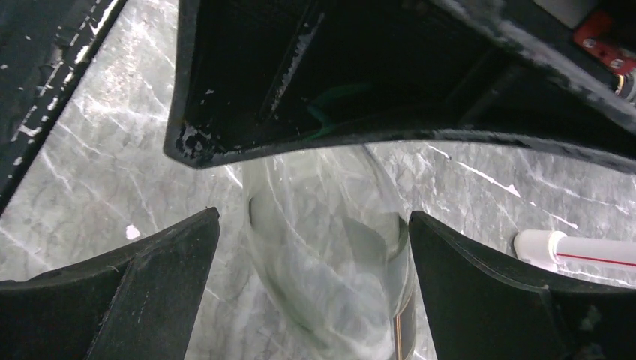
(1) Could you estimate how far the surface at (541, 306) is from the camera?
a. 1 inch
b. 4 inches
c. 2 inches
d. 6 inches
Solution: c
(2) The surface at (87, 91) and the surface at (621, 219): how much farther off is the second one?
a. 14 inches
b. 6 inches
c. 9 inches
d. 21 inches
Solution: c
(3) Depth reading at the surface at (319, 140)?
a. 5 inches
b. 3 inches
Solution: b
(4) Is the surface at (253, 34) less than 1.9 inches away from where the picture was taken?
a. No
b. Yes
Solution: a
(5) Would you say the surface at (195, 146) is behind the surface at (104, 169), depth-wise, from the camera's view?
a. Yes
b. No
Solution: b
